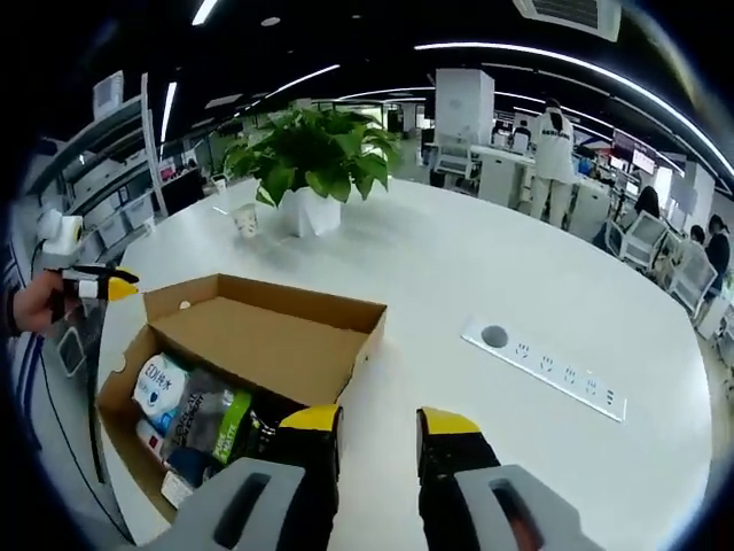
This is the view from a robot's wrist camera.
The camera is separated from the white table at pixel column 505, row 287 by 38.8 centimeters.
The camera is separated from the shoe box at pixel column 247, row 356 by 21.0 centimeters.
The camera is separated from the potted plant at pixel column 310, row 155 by 39.9 centimeters.
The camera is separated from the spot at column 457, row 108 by 379.6 centimeters.
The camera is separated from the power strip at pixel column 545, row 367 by 25.8 centimeters.
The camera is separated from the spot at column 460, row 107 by 374.0 centimeters.
